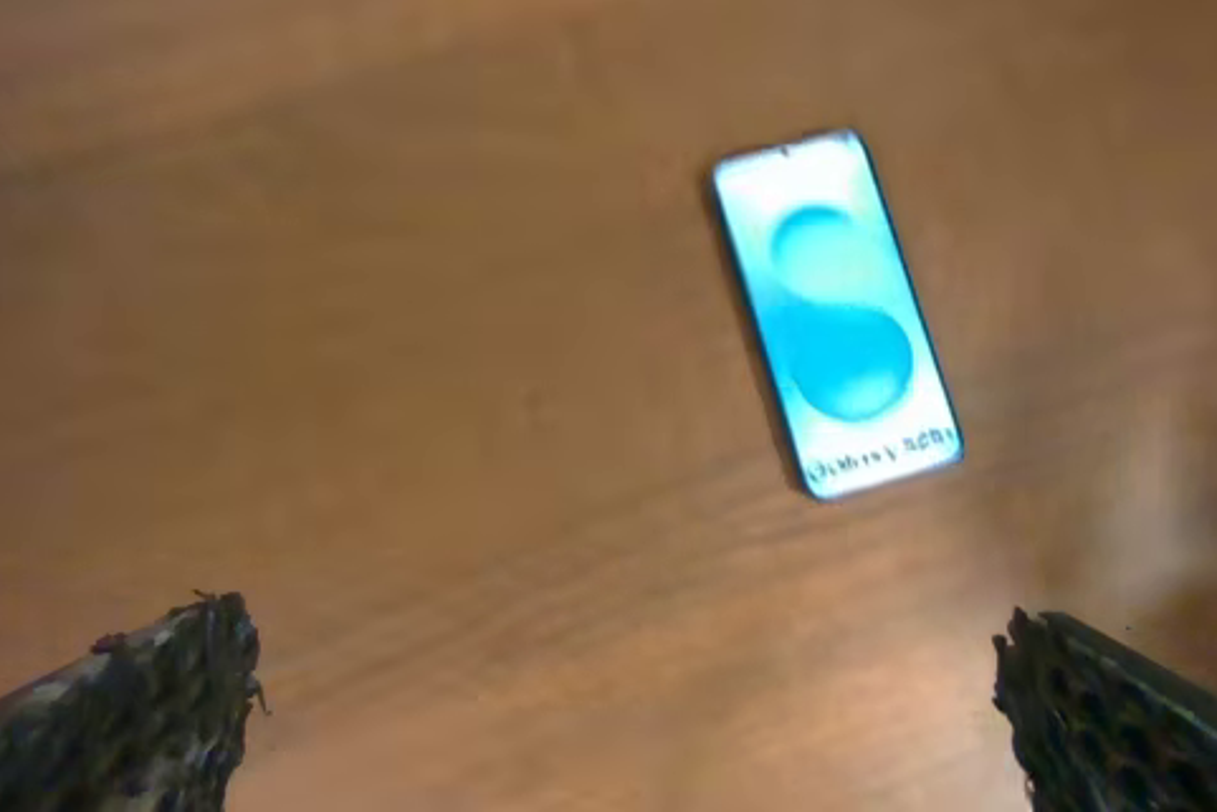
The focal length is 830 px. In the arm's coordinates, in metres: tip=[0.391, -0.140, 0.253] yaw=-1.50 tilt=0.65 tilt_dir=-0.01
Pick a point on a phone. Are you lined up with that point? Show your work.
Phone: pixel (856, 380)
Spot straight below the gripper: (599, 549)
Offset right in the image ≈ 0.113 m
Offset up in the image ≈ 0.075 m
Image right, in the arm's axes = (cos(yaw), sin(yaw)) = (cos(-1.50), sin(-1.50)) = (0.071, -0.997)
Image up, in the arm's axes = (-sin(yaw), cos(yaw)) = (0.997, 0.071)
Move = offset right * image right + offset up * image up = 0.113 * (0.071, -0.997) + 0.075 * (0.997, 0.071) = (0.083, -0.107) m
Target = tip + move = (0.391, -0.140) + (0.083, -0.107) = (0.474, -0.247) m
Distance to move = sqrt(0.083^2 + (-0.107)^2) = 0.135 m
Lined up (within 0.02 m)? 0.135 >= 0.02, so no
